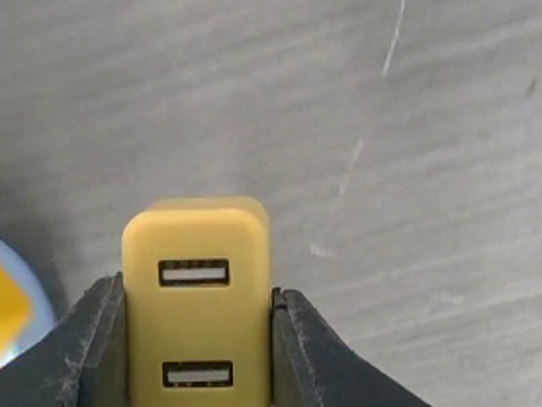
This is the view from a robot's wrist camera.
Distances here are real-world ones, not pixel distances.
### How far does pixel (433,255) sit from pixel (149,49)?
12.6 cm

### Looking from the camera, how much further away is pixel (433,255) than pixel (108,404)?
17.4 cm

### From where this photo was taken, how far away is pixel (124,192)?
28.2 cm

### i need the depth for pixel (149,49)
28.0 cm

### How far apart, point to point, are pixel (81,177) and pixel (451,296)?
14.1 cm

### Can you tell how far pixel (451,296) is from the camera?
27.6 cm

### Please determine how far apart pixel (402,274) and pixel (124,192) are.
10.5 cm

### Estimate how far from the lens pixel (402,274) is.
27.7 cm

